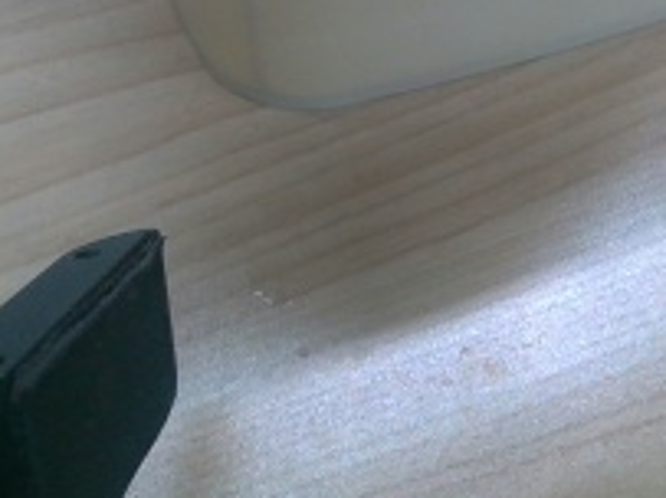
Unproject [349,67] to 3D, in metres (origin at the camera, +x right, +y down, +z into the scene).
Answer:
(0.004, -0.037, 0.146)

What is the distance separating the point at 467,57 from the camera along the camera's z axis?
0.506 feet

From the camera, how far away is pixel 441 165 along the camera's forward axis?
146 millimetres

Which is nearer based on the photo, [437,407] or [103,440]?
[103,440]

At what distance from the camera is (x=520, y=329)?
4.96 inches

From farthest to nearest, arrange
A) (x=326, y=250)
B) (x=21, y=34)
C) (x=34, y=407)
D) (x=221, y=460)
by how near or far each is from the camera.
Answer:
1. (x=21, y=34)
2. (x=326, y=250)
3. (x=221, y=460)
4. (x=34, y=407)

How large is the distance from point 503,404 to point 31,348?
0.08 metres

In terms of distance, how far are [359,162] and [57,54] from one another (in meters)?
0.07

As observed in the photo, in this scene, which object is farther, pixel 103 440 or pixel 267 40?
pixel 267 40

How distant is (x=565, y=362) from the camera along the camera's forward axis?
0.12m

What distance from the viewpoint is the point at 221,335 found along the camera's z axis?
126 millimetres

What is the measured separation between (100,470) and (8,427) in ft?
0.05

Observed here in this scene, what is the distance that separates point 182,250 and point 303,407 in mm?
38

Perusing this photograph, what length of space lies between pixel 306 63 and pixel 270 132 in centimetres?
1.6

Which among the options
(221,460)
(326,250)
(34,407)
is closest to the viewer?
(34,407)

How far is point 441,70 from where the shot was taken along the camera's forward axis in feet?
0.51

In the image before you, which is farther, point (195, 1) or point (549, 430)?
point (195, 1)

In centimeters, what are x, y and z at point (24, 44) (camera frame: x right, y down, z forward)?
(-6.7, -4.5, 16.4)

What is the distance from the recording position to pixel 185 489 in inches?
4.42

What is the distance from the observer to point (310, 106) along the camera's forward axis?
15.3cm

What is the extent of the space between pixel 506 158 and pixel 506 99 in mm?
17

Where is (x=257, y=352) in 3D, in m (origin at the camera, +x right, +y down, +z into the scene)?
(-0.013, 0.018, 0.124)

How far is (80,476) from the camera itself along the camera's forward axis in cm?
7.4
